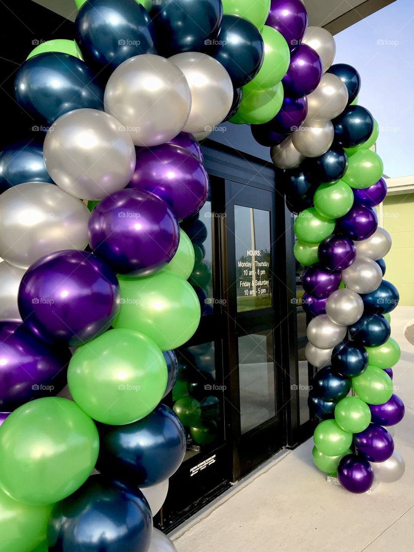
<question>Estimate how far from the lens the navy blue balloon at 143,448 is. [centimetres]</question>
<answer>151.1 centimetres.</answer>
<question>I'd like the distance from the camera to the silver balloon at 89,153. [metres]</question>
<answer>1.544 metres.</answer>
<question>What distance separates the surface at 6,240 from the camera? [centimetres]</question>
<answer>155.1 centimetres.</answer>
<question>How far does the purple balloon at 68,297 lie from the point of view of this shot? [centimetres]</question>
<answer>140.2 centimetres.</answer>
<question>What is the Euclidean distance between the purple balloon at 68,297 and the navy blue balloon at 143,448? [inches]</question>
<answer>18.4 inches.</answer>
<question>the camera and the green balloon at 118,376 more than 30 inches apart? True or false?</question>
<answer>True.</answer>
